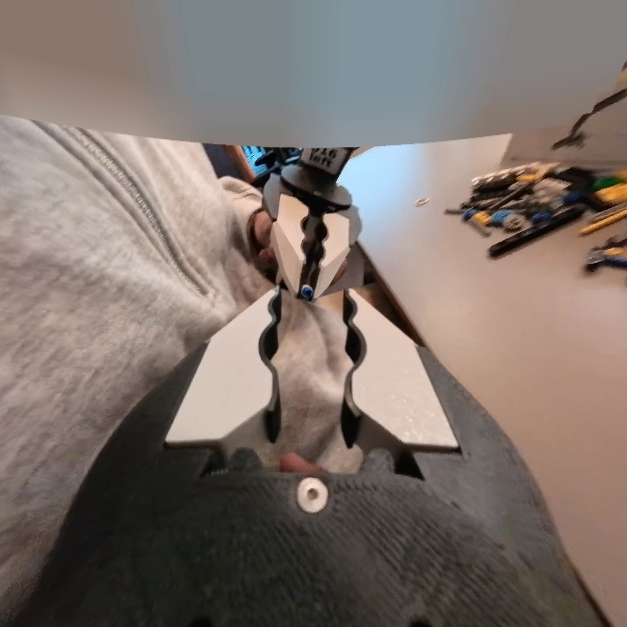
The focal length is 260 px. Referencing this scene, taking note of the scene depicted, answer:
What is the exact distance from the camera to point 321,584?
0.131ft

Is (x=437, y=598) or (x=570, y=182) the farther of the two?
(x=570, y=182)

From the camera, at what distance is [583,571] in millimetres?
111

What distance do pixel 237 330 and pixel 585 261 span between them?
0.903 ft

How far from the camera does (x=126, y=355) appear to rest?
112 millimetres

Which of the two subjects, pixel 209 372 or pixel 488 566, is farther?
pixel 209 372

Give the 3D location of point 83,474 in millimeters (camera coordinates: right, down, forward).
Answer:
(-79, 56, 91)

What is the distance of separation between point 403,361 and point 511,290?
0.196 meters

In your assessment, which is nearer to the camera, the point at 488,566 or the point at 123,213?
the point at 488,566

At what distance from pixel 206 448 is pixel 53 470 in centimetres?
6.5

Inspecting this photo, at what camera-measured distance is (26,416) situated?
0.081m

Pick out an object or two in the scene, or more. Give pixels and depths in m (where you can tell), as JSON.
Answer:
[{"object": "pale table", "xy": [441, 271], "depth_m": 0.271}, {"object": "small ring", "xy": [421, 201]}]

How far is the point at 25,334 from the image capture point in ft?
0.282

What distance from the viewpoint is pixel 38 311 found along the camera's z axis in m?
0.090

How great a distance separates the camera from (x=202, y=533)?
0.147 feet

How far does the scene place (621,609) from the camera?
102mm

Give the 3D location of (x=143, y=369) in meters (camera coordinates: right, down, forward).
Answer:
(-0.077, 0.025, 0.118)
